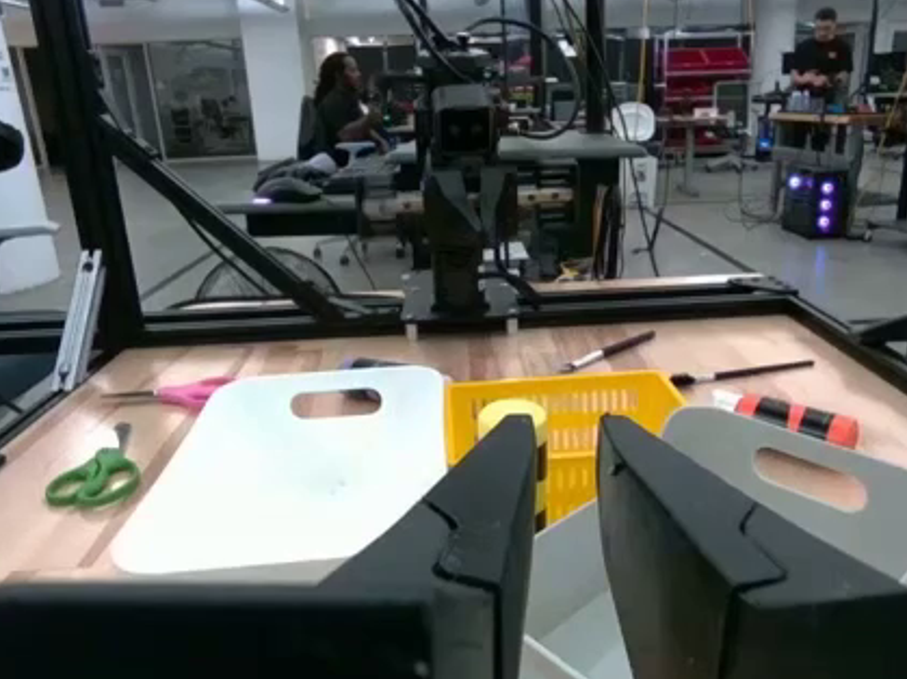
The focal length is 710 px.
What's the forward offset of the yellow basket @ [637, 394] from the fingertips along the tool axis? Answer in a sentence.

Measured along the approach axis, the fingertips are short of the yellow basket by 35.2 centimetres.

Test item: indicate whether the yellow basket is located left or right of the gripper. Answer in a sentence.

The yellow basket is positioned to the gripper's right.

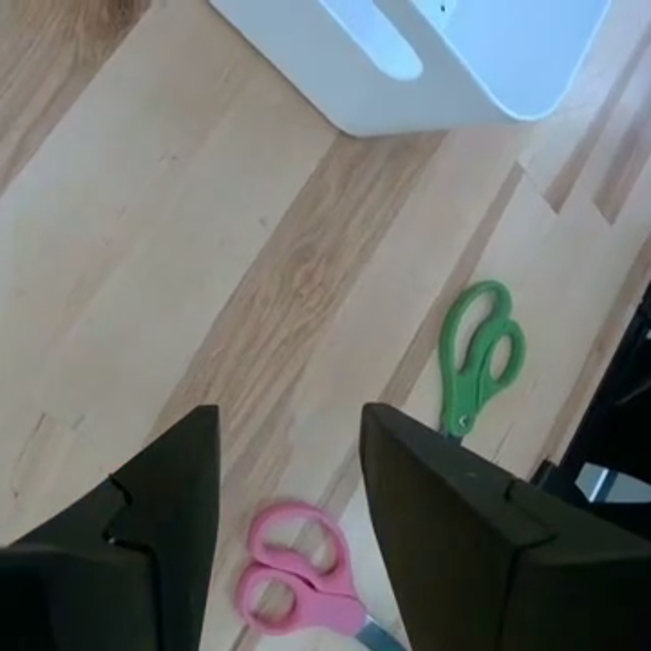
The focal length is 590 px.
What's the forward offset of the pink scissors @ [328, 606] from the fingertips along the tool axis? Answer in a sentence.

Measured along the approach axis, the fingertips are short of the pink scissors @ [328, 606] by 11.2 centimetres.

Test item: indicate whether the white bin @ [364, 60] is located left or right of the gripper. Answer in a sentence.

The white bin is positioned to the gripper's right.

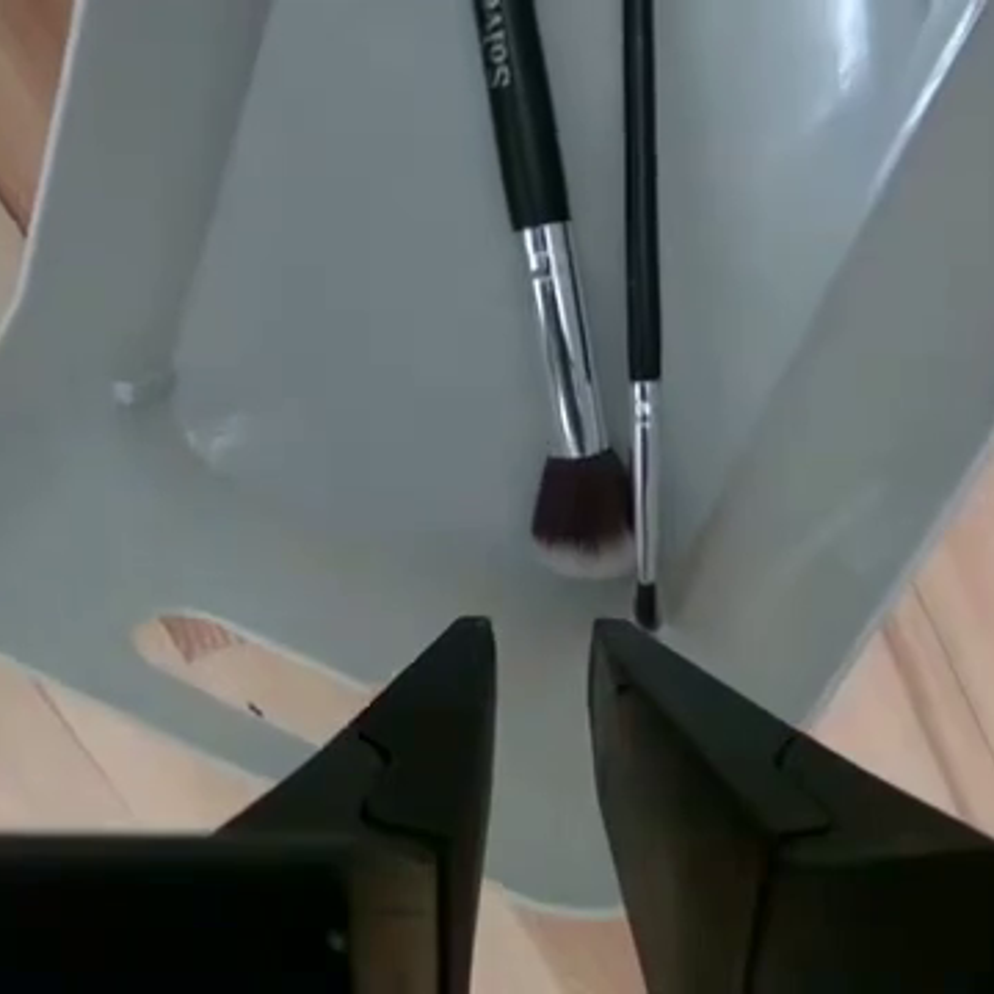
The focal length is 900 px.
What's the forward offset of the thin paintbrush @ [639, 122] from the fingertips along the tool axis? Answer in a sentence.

Measured along the approach axis, the fingertips are short of the thin paintbrush @ [639, 122] by 8.6 centimetres.

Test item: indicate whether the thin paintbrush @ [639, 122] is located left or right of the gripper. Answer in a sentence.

The thin paintbrush @ [639, 122] is positioned to the gripper's right.

